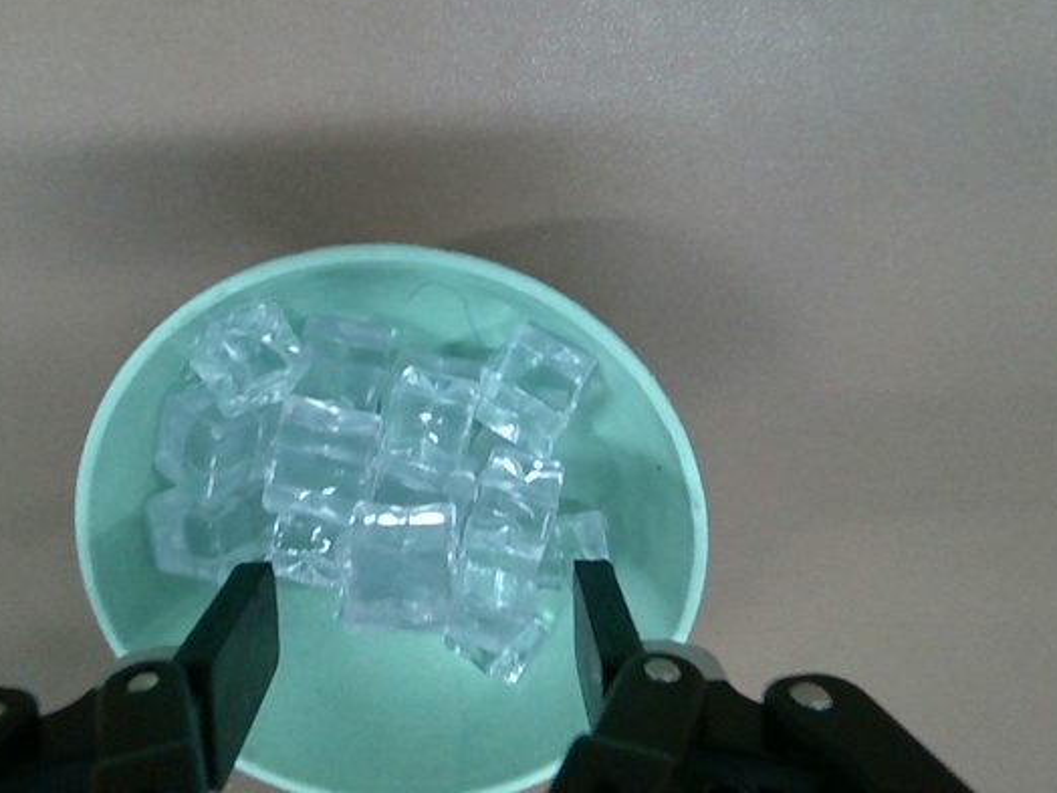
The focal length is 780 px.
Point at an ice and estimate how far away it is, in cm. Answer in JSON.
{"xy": [249, 364], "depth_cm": 18.4}
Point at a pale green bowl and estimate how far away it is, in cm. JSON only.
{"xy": [370, 713], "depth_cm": 19.8}
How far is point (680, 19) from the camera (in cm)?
18.8
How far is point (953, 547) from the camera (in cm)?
22.2
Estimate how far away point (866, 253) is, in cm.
20.1
